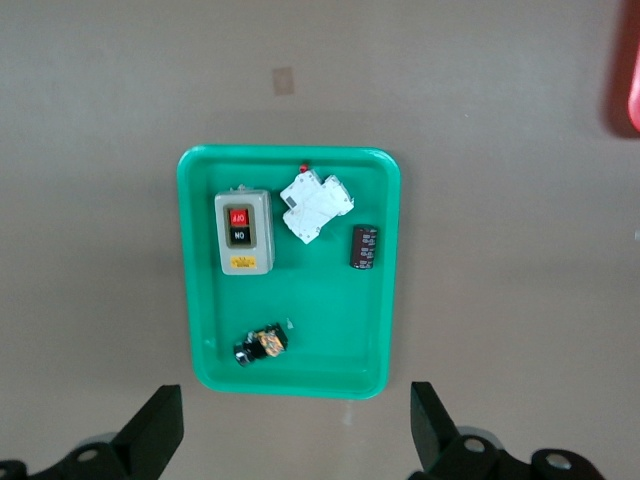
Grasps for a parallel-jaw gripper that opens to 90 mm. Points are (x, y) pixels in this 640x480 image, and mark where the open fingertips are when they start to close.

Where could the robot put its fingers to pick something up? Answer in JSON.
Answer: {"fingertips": [[264, 316], [282, 353]]}

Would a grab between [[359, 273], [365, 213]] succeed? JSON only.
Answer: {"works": true}

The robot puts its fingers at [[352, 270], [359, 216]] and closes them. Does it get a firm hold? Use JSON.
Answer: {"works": true}

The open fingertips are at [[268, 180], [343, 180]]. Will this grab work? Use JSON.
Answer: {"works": false, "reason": "slips"}

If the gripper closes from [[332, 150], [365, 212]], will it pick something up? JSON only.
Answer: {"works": false, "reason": "slips"}

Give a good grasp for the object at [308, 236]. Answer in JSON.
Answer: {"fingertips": [[282, 201], [356, 203]]}

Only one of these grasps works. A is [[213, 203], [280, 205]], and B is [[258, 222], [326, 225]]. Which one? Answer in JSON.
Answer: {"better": "A", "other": "finger_hits_object"}

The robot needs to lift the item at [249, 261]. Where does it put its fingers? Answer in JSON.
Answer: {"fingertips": [[216, 229], [282, 227]]}

